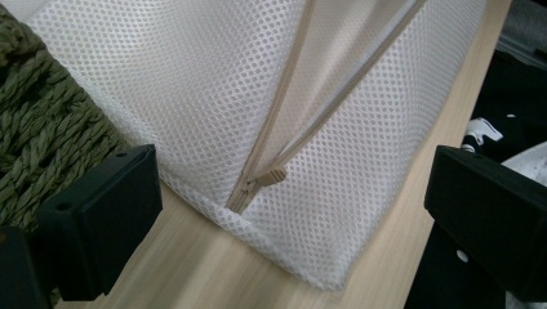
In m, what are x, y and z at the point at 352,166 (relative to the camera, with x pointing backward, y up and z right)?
(-0.186, -0.008, 0.053)

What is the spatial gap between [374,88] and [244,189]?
112 mm

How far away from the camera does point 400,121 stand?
0.192 metres

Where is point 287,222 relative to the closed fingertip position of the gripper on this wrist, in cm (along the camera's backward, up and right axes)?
(-6.2, -4.0, -0.2)

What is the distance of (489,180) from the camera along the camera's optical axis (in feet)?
0.233

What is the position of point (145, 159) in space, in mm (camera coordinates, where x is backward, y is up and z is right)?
(-82, -1, -38)

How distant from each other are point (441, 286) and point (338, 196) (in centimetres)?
8.4

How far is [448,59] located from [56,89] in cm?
25.3

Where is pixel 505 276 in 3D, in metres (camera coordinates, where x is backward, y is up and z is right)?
(-0.068, -0.030, 0.056)

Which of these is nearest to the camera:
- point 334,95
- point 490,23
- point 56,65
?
point 56,65

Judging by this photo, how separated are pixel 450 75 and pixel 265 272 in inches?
8.16

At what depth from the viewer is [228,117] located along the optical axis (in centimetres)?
17.9

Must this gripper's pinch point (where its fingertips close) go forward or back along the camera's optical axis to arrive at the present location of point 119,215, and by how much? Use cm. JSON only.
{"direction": "back", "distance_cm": 4.2}

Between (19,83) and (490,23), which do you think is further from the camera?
(490,23)

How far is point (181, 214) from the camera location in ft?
0.554

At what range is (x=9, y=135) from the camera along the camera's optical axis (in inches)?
3.21

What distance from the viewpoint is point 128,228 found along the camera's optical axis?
74 mm

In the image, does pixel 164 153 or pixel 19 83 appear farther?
pixel 164 153

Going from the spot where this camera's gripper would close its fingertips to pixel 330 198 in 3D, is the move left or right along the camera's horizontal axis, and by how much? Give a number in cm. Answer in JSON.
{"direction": "right", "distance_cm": 2.7}

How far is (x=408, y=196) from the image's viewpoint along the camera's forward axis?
18.9cm

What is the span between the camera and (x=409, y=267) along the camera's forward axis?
17.3 cm

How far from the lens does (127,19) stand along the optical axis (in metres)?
0.200

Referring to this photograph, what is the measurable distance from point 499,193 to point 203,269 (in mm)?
144

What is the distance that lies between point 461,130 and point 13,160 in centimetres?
25.5

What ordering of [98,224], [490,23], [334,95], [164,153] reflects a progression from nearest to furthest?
1. [98,224]
2. [164,153]
3. [334,95]
4. [490,23]

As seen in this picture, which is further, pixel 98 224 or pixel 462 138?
pixel 462 138

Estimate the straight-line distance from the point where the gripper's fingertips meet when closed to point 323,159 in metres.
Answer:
0.079
